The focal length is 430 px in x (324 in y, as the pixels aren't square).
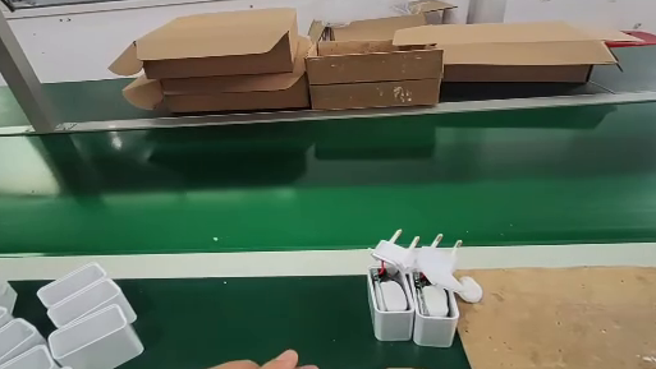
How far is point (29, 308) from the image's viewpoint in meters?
0.46

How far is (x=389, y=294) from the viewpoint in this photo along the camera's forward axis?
39.7 cm

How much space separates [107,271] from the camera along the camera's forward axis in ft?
1.38

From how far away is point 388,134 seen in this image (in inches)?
36.45

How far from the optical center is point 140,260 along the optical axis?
43.3 centimetres

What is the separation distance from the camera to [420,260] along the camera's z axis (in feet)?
1.30

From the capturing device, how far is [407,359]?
431 mm

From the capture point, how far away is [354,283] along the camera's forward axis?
0.44 m

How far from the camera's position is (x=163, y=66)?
720 mm

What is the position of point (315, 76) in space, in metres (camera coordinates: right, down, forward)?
(-0.022, -0.271, 0.773)

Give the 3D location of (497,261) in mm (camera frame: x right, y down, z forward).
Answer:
(170, 97, 483)
